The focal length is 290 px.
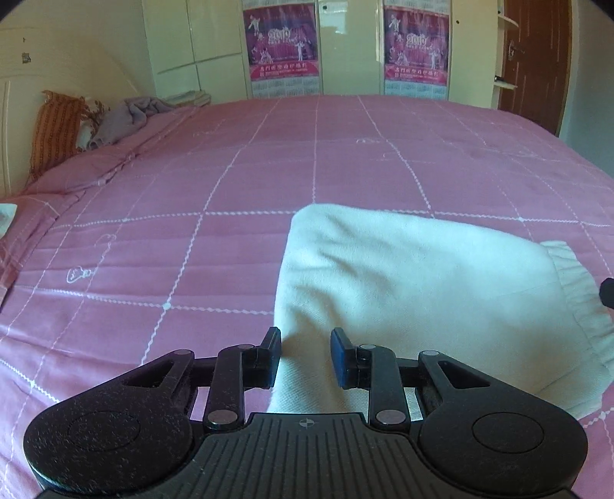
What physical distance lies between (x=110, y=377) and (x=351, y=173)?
419 mm

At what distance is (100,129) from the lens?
755 mm

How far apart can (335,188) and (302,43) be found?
54.20 inches

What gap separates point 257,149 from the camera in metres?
0.542

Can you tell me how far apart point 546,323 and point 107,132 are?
1.178m

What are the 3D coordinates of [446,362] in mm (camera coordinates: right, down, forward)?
(47, 33, 85)

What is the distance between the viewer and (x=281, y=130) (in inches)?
25.69

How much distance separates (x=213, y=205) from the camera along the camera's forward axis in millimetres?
390

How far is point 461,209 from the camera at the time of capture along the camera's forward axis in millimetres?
348

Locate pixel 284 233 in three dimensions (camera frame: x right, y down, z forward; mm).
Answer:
(-26, -37, 334)

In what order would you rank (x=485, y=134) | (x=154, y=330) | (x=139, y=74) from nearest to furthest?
(x=154, y=330), (x=485, y=134), (x=139, y=74)

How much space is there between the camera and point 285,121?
714 millimetres

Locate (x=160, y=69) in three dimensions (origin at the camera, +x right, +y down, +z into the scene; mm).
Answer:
(-881, -1189, 1267)

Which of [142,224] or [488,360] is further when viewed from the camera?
[142,224]

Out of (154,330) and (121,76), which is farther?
(121,76)

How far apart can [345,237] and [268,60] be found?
5.064ft

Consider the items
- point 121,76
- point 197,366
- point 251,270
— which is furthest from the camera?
point 121,76

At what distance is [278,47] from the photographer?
4.049 feet

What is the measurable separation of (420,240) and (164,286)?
0.269 m

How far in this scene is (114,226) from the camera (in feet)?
1.260

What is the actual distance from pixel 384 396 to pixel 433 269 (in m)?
0.176

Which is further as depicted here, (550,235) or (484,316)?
(550,235)

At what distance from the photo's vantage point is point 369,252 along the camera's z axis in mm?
239
